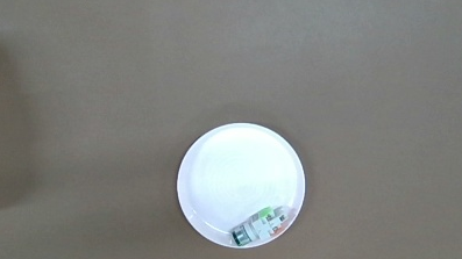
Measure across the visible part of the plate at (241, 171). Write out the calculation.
Real size ≈ 18.4 cm
Opposite edges: (177, 185), (304, 185)
Size in pixels = 304 − 177 = 127 px
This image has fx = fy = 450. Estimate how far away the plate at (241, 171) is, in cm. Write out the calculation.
Distance = focal length × real size / size in pixels = 450 × 18.4 / 127 = 65.2 cm
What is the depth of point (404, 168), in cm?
66.6
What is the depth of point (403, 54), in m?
0.649
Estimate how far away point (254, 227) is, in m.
0.647
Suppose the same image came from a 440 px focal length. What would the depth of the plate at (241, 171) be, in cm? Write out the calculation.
Distance = focal length × real size / size in pixels = 440 × 18.4 / 127 = 63.7 cm
